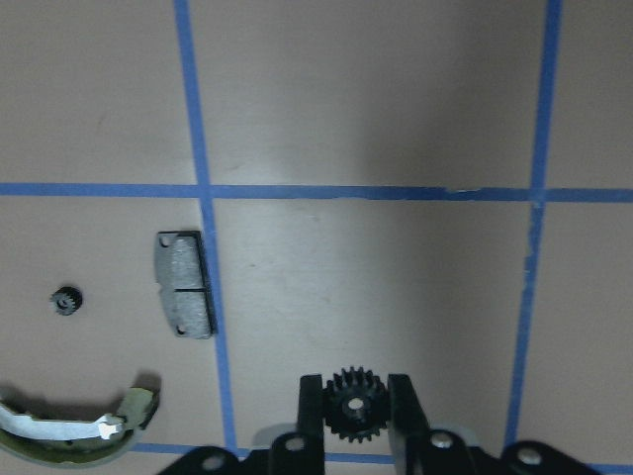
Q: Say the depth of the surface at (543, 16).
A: Relative to the camera, the surface at (543, 16) sits at a depth of 29.1 centimeters.
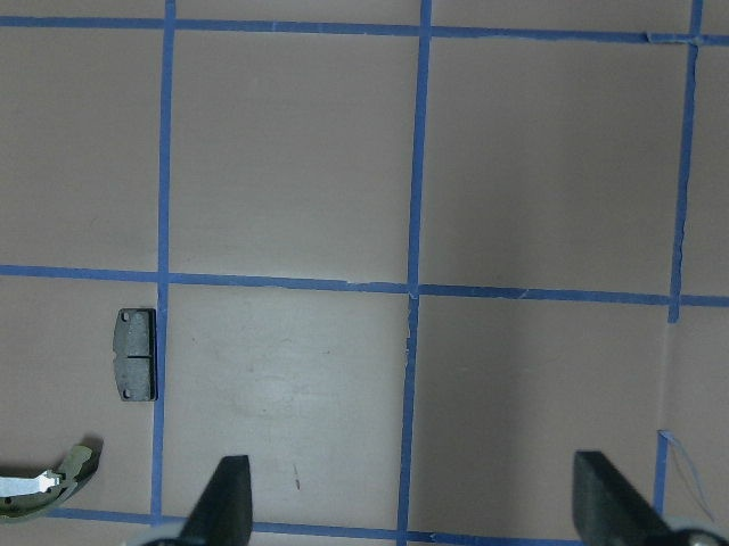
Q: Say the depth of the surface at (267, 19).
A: Relative to the camera, the surface at (267, 19) sits at a depth of 49.2 centimeters.
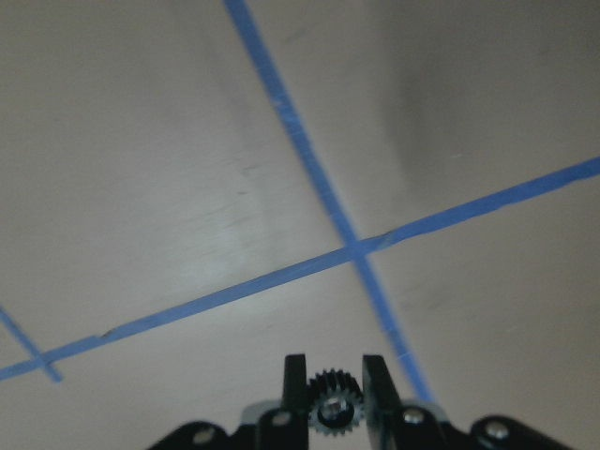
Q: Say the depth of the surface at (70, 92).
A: Relative to the camera, the surface at (70, 92) sits at a depth of 23.4 centimeters.
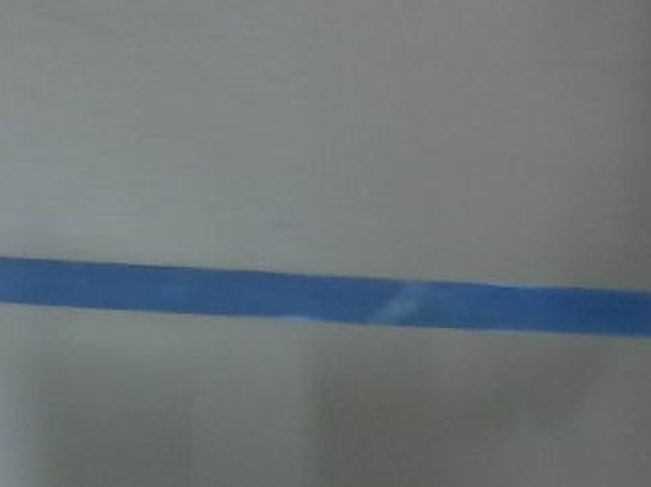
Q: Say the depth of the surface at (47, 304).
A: Relative to the camera, the surface at (47, 304) sits at a depth of 20.5 centimeters.
